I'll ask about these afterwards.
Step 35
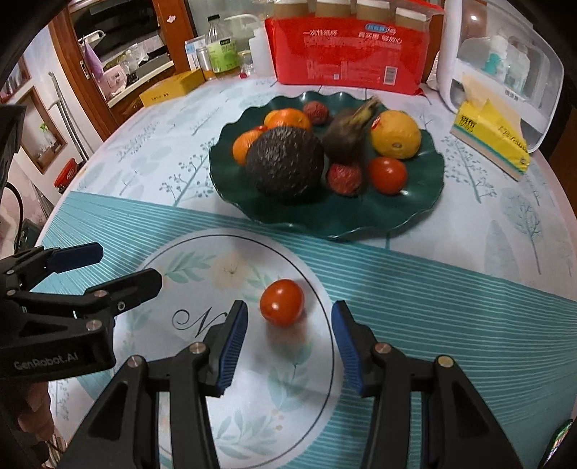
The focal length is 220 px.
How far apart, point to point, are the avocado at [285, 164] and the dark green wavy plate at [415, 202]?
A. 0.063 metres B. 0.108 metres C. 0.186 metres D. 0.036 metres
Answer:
B. 0.108 metres
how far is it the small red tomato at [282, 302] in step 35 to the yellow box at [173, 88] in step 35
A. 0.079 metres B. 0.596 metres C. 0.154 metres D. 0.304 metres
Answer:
B. 0.596 metres
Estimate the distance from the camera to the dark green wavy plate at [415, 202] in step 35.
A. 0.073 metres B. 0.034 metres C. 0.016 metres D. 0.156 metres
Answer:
D. 0.156 metres
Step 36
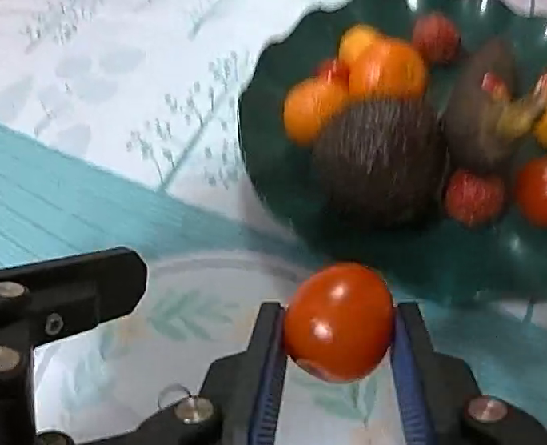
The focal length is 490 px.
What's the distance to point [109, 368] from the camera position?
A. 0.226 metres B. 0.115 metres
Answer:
A. 0.226 metres
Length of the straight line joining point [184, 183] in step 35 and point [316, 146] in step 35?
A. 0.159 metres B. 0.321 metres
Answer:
A. 0.159 metres
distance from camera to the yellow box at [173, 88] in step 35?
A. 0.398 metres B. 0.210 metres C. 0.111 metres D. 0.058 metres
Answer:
A. 0.398 metres
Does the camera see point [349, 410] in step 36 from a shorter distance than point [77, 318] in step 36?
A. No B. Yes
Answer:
A. No
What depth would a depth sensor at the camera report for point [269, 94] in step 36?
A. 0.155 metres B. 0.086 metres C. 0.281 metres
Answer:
C. 0.281 metres
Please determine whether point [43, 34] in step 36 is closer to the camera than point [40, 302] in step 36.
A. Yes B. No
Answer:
B. No
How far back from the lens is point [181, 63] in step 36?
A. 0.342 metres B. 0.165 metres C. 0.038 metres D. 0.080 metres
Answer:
A. 0.342 metres
